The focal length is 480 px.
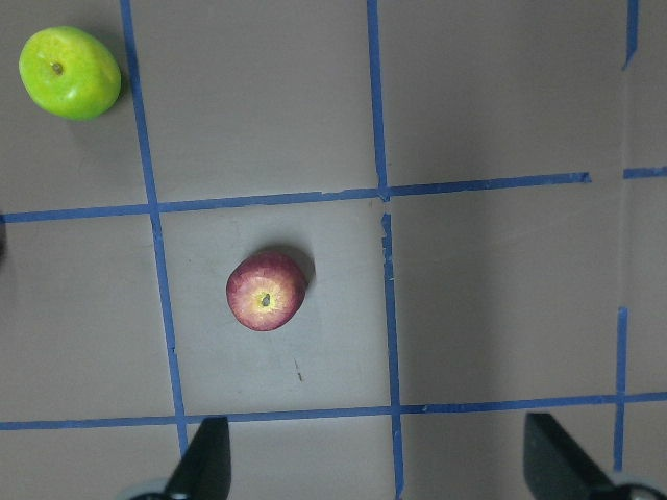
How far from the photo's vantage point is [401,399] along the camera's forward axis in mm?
528

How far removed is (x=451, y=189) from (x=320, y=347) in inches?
8.52

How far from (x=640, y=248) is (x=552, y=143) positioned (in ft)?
0.464

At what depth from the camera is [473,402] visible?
52.6 cm

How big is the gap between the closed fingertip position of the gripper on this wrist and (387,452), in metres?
0.417

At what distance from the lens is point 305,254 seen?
0.506m

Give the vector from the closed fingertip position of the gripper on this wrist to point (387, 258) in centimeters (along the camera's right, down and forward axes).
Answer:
(4.1, -5.0, 34.2)

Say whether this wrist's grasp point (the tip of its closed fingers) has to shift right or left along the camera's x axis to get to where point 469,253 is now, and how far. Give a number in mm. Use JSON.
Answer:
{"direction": "right", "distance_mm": 125}

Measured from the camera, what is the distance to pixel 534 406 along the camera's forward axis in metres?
0.523

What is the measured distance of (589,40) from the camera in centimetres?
45.6

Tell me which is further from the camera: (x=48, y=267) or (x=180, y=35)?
(x=48, y=267)

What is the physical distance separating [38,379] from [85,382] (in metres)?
0.055

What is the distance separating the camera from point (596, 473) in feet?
0.365

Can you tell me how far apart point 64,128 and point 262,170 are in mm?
208

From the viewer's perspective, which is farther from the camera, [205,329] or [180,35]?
[205,329]

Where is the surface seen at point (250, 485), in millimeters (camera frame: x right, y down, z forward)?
(-98, 269, 554)

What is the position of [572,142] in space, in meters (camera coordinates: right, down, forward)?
(0.232, -0.108, 0.474)

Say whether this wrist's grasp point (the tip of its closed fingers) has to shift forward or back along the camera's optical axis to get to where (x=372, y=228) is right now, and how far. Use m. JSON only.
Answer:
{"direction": "forward", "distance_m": 0.337}

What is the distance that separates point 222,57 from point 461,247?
0.305m

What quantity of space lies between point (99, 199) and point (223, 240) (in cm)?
13.6

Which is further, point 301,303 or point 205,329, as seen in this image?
point 205,329

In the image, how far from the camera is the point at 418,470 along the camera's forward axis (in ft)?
1.779

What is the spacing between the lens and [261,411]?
538mm

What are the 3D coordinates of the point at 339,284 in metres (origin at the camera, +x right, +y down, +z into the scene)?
(0.003, 0.035, 0.510)

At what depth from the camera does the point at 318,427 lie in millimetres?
539
